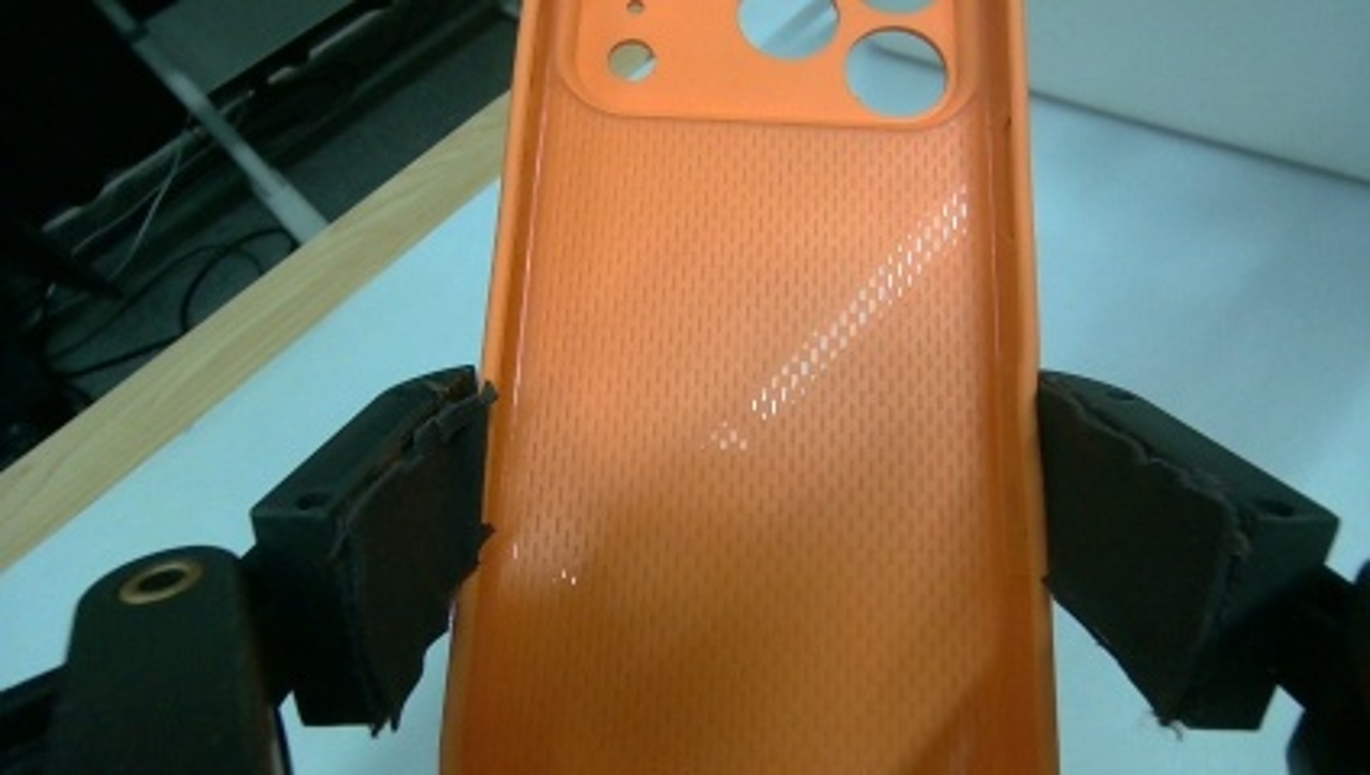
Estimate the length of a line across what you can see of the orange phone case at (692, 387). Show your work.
True span ≈ 6.8 cm
Edges: (502, 387), (1032, 387)
Apparent span = 1032 − 502 = 530 px
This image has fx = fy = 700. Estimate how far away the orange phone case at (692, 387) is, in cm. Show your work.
Depth = focal length × true span / apparent span = 700 × 6.8 / 530 = 9.0 cm
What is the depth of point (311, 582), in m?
0.06
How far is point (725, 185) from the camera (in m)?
0.10
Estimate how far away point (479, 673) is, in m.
0.09
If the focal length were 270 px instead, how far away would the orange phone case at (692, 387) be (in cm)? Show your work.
Depth = focal length × true span / apparent span = 270 × 6.8 / 530 = 3.5 cm
